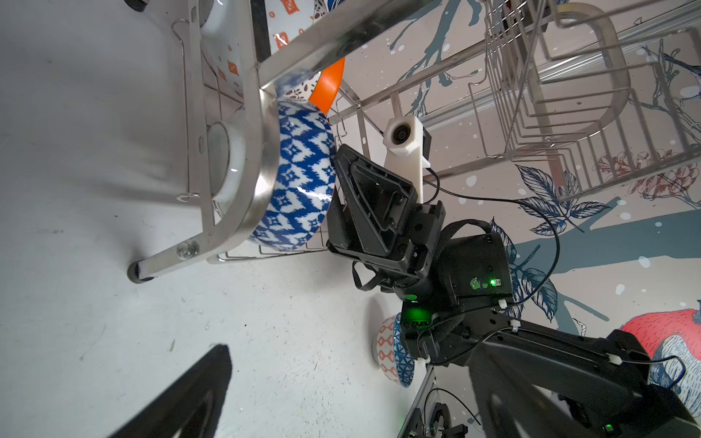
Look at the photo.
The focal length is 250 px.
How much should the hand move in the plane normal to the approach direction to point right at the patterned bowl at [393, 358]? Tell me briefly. Go 7.6 centimetres right and 30.4 centimetres down.
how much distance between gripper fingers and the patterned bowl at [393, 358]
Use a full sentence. The straight-line distance between the gripper tips and the patterned bowl at [393, 358] is 37.6 centimetres.
